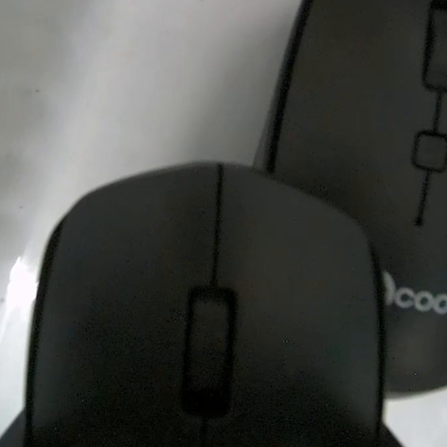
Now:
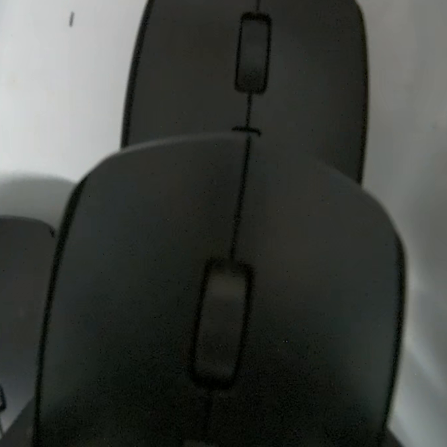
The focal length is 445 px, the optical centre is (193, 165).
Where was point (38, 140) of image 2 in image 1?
[146, 124]
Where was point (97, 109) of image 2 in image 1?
[218, 95]
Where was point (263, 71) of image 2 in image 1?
out of view
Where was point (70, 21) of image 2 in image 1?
out of view
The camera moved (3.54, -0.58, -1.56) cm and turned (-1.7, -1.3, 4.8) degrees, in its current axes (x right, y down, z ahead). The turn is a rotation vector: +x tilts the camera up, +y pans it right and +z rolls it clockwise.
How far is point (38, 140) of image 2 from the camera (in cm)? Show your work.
In image 1: (146, 124)
Lens distortion: small
Without the rotation = (146, 124) rotated by (1.7, 1.3, -4.8) degrees = (152, 114)
Shift in x = 152 − 38 = 114 px
Pixels from centre = 152 − 193 = -41 px
Depth = (focal length × move right − pixels from centre × move ahead) ÷ shift = (445 × 3.54 − (-41) × (-1.56)) ÷ 114 = (1575.3 − 63.96) ÷ 114 = 1511.34 ÷ 114 = 13.3 cm
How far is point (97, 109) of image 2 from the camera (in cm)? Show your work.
In image 1: (218, 95)
Lens distortion: small, but non-square pixels can throw off triangulation
Depth by eye ≈ 12.9 cm
